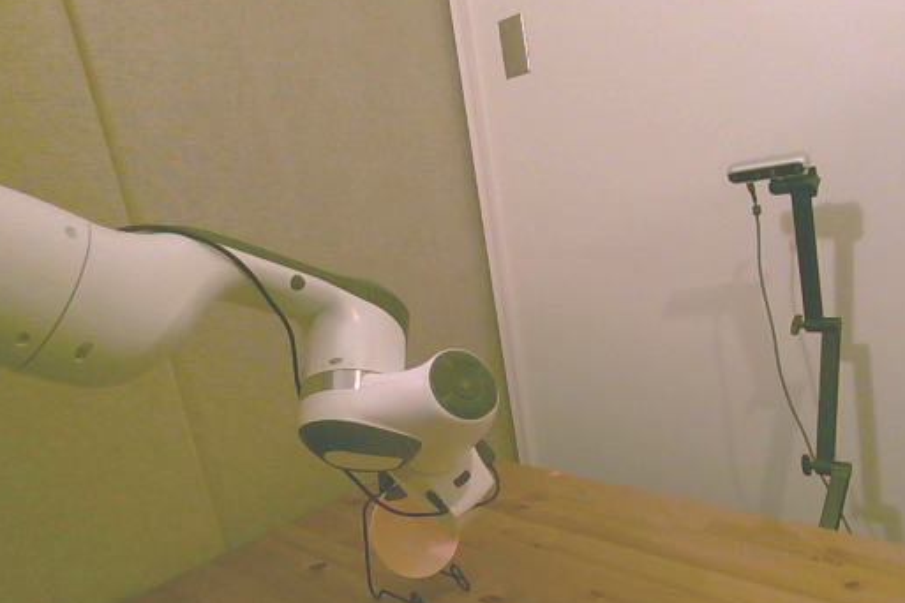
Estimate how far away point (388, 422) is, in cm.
60.5
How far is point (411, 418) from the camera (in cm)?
60.7
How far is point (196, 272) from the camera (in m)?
0.503
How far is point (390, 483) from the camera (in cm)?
84.0
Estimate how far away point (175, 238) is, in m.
0.508
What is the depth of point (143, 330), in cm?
45.5
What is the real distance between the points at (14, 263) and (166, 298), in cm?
8.8
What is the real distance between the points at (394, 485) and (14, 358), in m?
0.461
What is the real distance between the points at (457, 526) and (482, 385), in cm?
20.2
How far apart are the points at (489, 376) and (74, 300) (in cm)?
32.3
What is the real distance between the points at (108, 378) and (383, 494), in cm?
44.9
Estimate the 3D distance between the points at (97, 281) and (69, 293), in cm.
1.7
